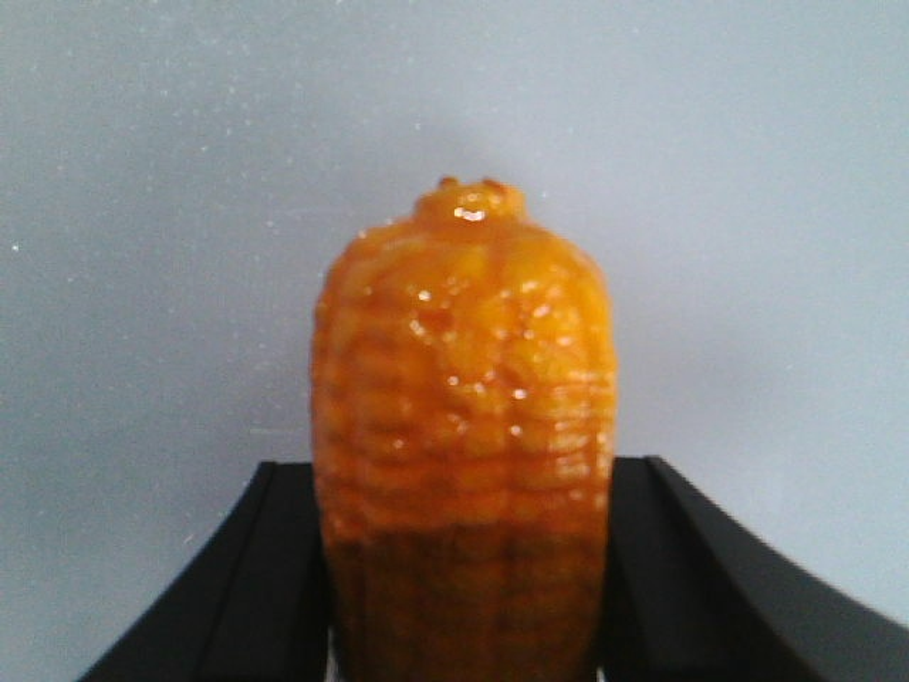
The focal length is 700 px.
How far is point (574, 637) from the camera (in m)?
0.089
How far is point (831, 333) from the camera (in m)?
0.133
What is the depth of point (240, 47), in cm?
11.8
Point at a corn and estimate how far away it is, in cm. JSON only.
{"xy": [465, 354], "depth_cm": 8.0}
